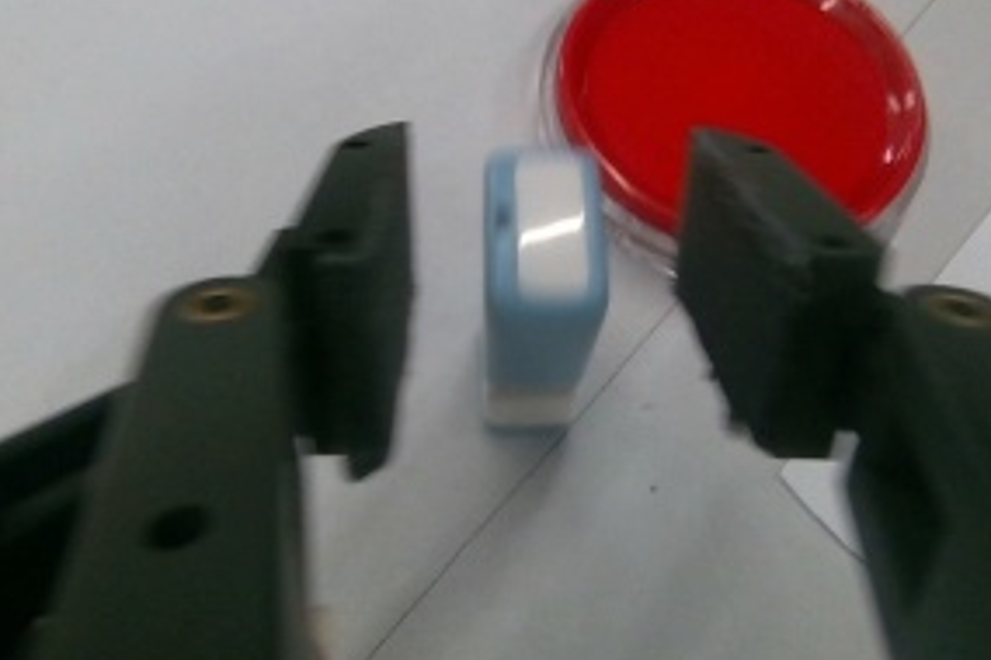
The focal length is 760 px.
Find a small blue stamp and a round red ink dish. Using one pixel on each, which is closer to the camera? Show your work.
Small blue stamp: pixel (544, 276), depth ~ 9.4 cm
Round red ink dish: pixel (742, 81), depth ~ 15.9 cm
Depths: 9.4 < 15.9
Closer: small blue stamp
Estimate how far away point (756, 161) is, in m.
0.094
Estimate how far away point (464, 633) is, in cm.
12.5
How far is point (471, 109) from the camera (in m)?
0.169
